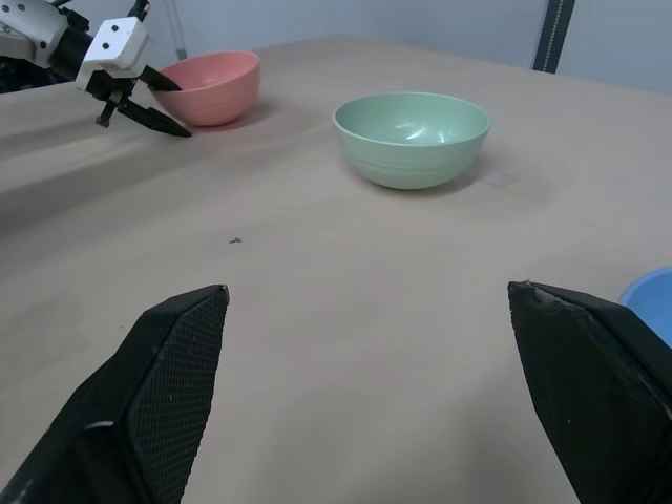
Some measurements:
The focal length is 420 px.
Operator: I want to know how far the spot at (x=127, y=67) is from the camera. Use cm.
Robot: 36.2 cm
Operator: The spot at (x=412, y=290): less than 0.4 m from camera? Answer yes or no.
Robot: yes
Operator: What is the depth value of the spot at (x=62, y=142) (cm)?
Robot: 44.8 cm
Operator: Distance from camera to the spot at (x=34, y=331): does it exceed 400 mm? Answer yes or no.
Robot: no
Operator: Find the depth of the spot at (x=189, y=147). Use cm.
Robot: 43.0 cm
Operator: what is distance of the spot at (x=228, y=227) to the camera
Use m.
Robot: 0.307 m
